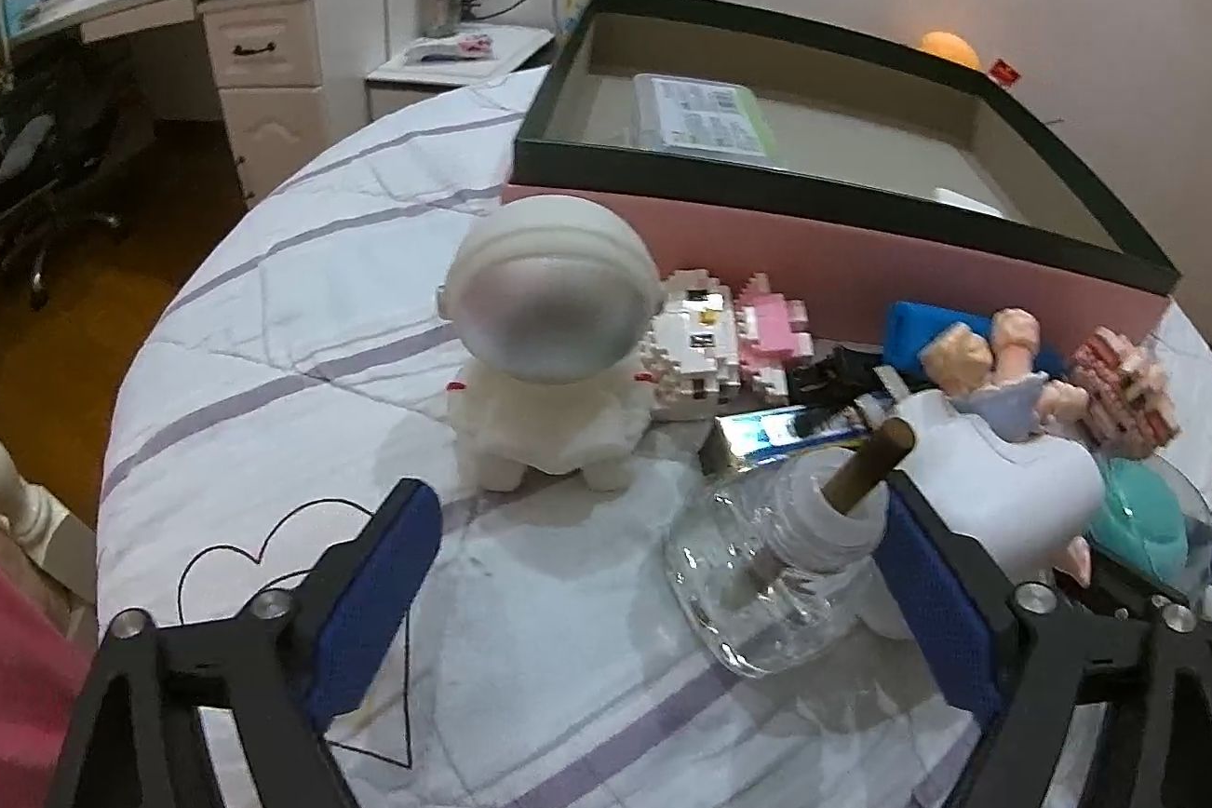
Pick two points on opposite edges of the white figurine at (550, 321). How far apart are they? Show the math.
Physical size: about 6.3 cm
Endpoints: (549, 195), (552, 474)
Apparent size = sqrt((552 - 549)^2 + (474 - 195)^2) = 279 px
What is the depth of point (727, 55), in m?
0.34
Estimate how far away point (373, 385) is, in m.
0.15
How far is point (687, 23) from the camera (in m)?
0.33
